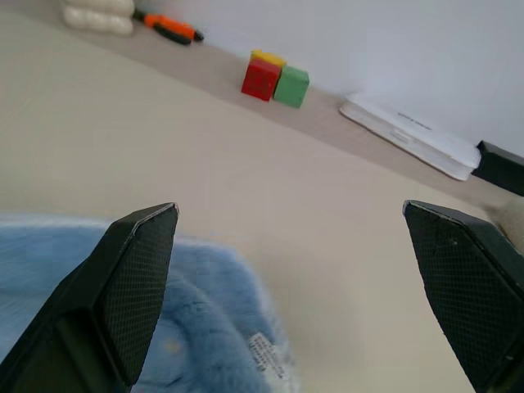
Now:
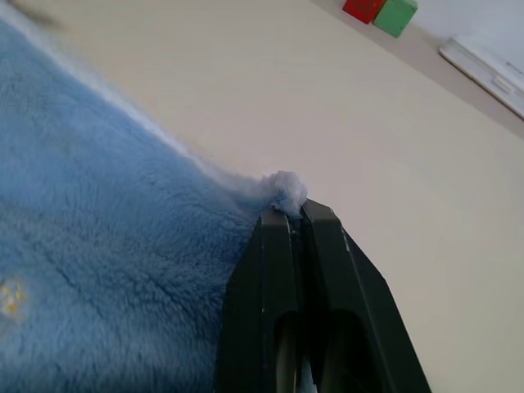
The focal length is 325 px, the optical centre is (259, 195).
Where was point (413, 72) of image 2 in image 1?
[320, 144]
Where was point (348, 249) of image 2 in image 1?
on the gripper
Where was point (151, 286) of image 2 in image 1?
out of view
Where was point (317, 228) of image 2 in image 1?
on the gripper
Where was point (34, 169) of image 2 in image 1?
out of view
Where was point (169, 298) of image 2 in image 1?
out of view
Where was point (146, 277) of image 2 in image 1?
out of view
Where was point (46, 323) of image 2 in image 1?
out of view
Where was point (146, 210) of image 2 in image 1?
out of view
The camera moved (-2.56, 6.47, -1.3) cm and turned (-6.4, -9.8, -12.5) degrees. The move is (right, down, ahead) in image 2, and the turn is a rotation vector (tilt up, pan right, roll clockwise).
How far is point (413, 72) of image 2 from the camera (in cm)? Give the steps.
Match in image 1: (320, 144)
Lens distortion: small
With the camera's turn undone = (320, 144) rotated by (6.4, 9.8, 12.5) degrees = (397, 125)
Parallax in y = 125 − 72 = 53 px
Pixels from centre = 125 − 195 = -70 px
Depth = (focal length × move down − pixels from centre × move ahead) / parallax = (325 × 6.47 − (-70) × (-1.3)) / 53 = (2102.75 − 91) / 53 = 2011.75 / 53 = 38.0 cm
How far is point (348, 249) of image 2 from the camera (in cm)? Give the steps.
Match in image 1: it moves with the camera, so can't triangulate
Estimated depth ≈ 6.9 cm
